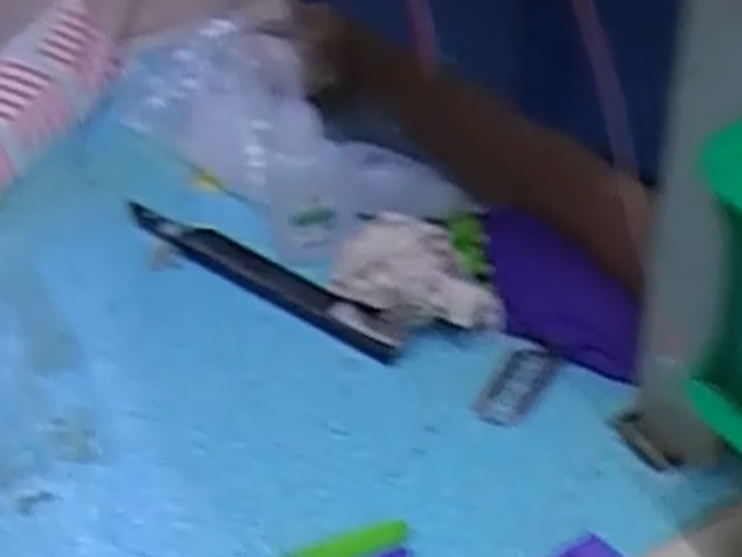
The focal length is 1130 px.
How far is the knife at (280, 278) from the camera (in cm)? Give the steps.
Opposite edges: (131, 211), (402, 347)
Physical size across the line of sight ≈ 12.7 cm
Apparent size = sqrt((402 - 131)^2 + (347 - 211)^2) = 303 px
Depth = focal length * physical size / apparent size = 1130 * 12.7 / 303 = 47.4 cm
